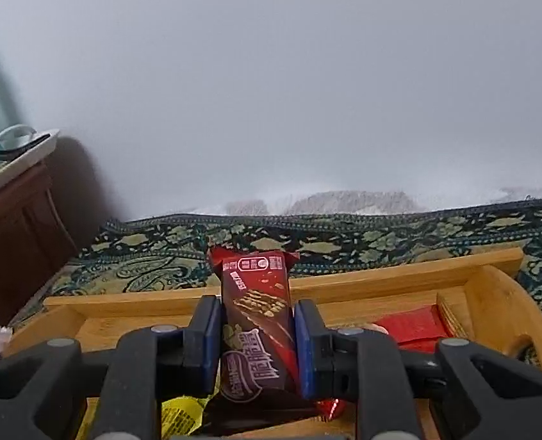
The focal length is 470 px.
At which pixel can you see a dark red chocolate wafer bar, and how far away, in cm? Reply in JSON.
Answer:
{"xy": [258, 329], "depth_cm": 13.8}

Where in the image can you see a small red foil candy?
(332, 407)

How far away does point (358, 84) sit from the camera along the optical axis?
1.473 ft

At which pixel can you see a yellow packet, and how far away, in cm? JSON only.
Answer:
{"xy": [181, 419], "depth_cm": 23.5}

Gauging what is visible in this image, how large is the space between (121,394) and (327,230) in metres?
0.368

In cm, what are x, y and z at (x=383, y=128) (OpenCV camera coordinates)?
(11.3, -9.1, 46.4)

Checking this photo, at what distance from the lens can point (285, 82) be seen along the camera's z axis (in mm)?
468

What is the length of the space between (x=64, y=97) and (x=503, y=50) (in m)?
0.505

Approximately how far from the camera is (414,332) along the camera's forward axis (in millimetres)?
230

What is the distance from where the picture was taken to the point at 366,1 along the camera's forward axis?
40.5 cm

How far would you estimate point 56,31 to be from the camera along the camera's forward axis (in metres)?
0.504

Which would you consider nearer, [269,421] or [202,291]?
[269,421]

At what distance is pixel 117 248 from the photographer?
1.654 feet

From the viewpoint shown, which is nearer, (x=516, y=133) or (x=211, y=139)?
(x=516, y=133)

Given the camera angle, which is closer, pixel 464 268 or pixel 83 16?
pixel 464 268

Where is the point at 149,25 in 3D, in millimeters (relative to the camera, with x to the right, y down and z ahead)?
(-130, -208, 473)

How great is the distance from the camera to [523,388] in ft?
0.238

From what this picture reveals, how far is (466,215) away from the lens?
0.407 m

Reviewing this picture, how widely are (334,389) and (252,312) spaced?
51mm

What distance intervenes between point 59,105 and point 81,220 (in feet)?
0.560
